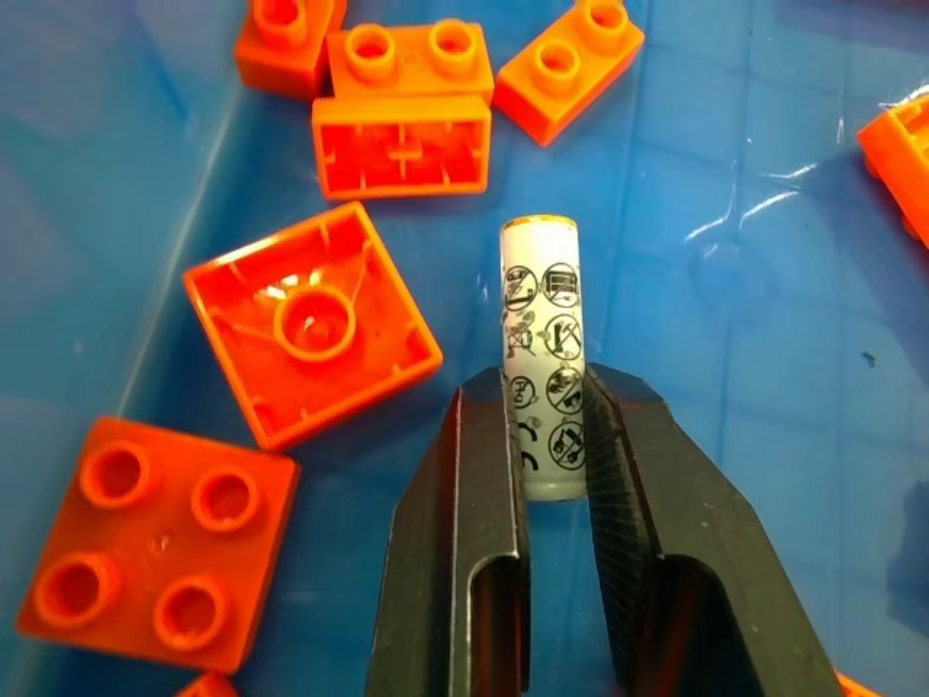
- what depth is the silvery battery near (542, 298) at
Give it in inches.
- 4.0 in
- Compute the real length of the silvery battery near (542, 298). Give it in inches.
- 2.0 in
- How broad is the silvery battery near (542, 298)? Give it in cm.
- 1.4 cm
